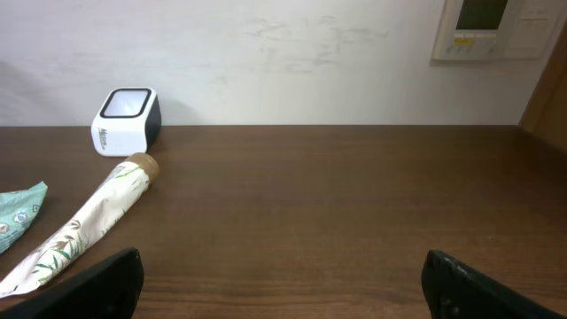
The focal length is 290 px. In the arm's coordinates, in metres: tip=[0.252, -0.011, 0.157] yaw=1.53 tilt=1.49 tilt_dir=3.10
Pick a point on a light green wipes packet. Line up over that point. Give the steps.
Light green wipes packet: at (20, 203)
Going straight down, the gripper lands: below the image
Gap right in the image ≈ -0.305 m
Gap up in the image ≈ 0.198 m
Image right, in the arm's axes = (cos(yaw), sin(yaw)) = (cos(1.53), sin(1.53)) = (0.041, 0.999)
Image up, in the arm's axes = (-sin(yaw), cos(yaw)) = (-0.999, 0.041)
Move = gap right × image right + gap up × image up = -0.305 × (0.041, 0.999) + 0.198 × (-0.999, 0.041) = (-0.210, -0.297) m
Target = tip + move = (0.252, -0.011) + (-0.210, -0.297) = (0.042, -0.308) m
Length of the move = √((-0.210)² + (-0.297)²) = 0.364 m
Lined up before the move (within 0.02 m)? 0.364 ≥ 0.02, so no
